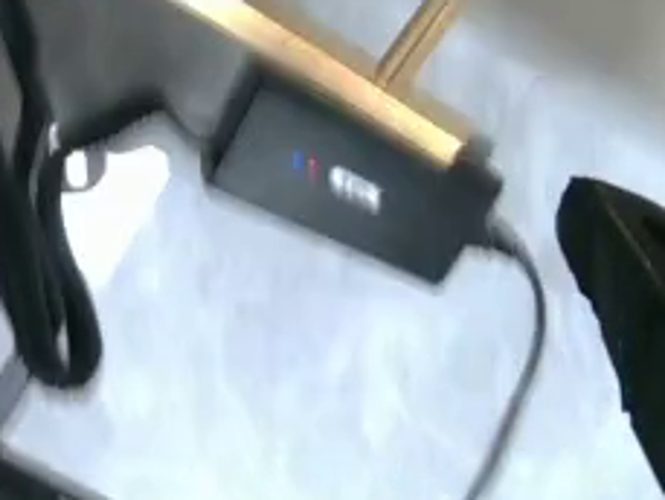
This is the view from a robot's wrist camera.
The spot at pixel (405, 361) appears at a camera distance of 82 centimeters.
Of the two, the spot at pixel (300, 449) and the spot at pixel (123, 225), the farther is the spot at pixel (300, 449).
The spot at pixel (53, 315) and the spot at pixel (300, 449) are 40 centimeters apart.
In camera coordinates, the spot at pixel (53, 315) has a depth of 49 centimeters.
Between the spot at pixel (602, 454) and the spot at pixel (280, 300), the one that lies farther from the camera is the spot at pixel (602, 454).
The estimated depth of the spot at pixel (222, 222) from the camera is 74 centimeters.
